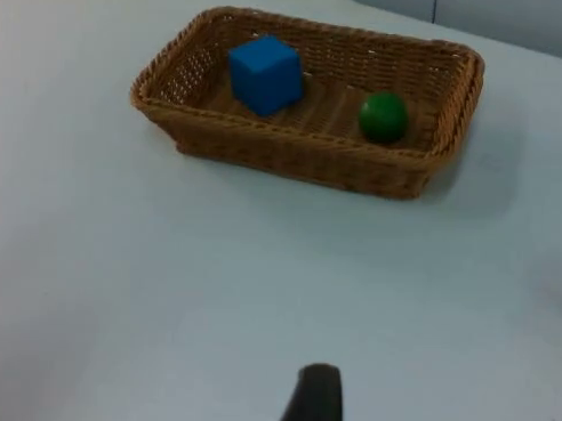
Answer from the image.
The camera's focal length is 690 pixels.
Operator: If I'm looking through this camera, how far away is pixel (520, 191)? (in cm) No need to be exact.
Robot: About 61 cm
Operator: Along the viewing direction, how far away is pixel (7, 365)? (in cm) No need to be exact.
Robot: About 51 cm
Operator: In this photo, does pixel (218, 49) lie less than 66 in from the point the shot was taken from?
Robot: Yes
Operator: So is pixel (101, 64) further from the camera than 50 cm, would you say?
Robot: Yes
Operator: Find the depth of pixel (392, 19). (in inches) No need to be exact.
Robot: About 33 in
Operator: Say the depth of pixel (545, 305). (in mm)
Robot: About 514 mm
